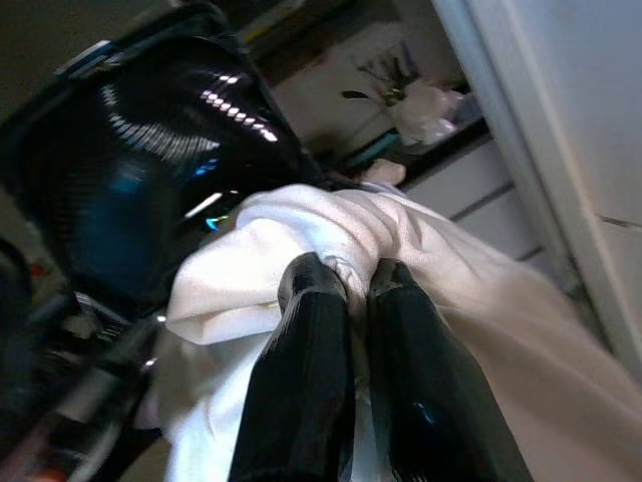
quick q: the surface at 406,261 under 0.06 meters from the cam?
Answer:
nope
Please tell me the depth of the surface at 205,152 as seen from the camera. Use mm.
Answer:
626 millimeters
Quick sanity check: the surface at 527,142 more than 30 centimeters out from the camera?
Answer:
nope
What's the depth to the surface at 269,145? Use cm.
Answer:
62.4 centimeters
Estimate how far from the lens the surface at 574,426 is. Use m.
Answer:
0.092 meters
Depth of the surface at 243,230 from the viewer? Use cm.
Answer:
12.0 centimeters
